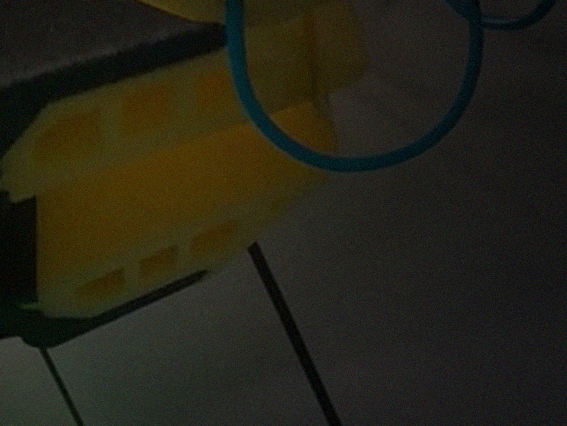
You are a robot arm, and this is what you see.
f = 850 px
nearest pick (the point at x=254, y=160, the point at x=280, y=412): point at x=254, y=160
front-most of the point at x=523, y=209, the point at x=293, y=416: point at x=523, y=209
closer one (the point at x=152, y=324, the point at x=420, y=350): point at x=420, y=350
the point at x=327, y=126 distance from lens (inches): 6.5
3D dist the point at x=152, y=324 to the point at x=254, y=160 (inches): 3.2
